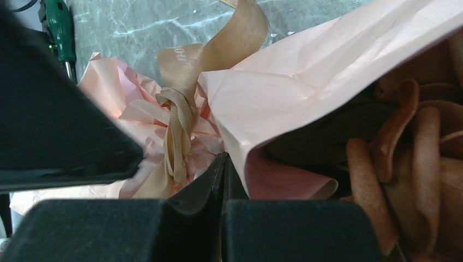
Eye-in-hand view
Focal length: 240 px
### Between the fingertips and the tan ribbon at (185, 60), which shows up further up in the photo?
The tan ribbon at (185, 60)

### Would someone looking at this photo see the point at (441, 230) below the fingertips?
Yes

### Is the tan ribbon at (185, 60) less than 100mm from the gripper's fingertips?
Yes

